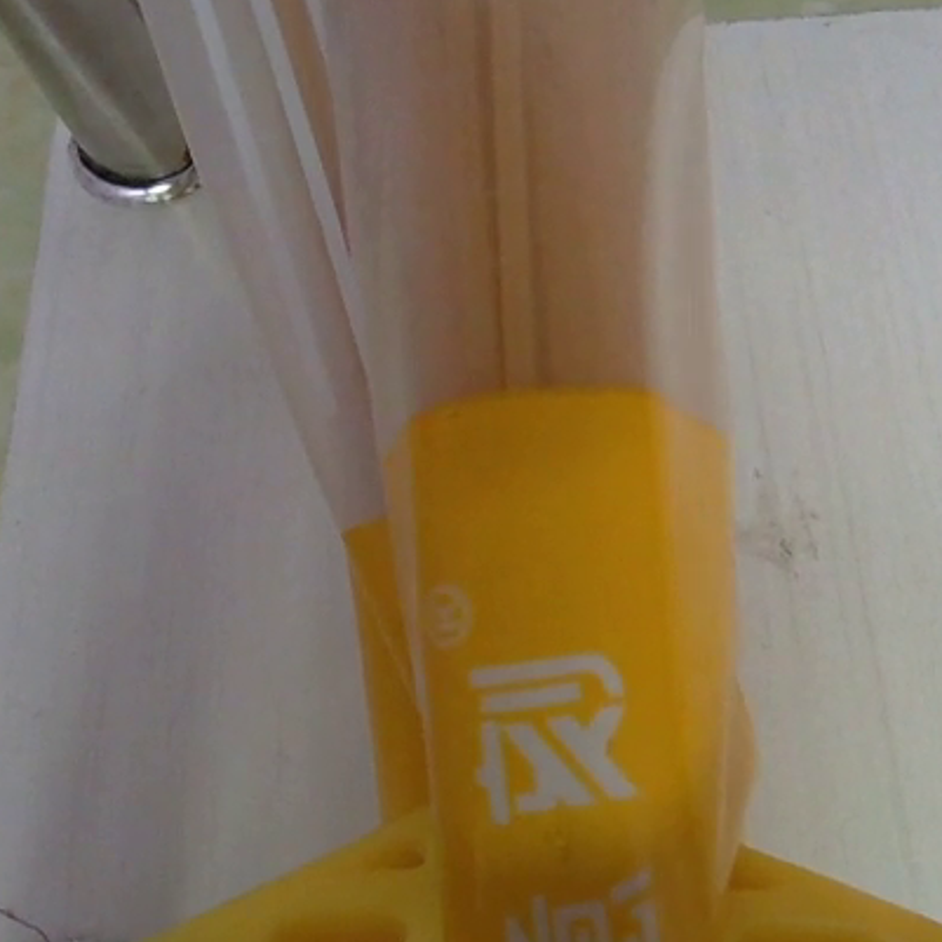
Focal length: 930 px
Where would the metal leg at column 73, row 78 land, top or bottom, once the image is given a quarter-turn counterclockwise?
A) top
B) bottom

B

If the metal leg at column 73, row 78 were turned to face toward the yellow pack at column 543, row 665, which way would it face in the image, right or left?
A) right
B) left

A

